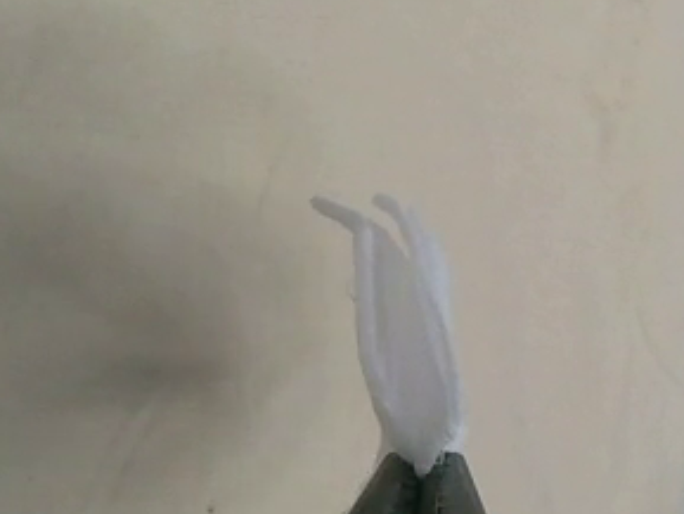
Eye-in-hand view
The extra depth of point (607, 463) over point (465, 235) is 0.091 m.
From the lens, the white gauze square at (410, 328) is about 0.140 m away.
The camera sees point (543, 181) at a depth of 0.300 m.
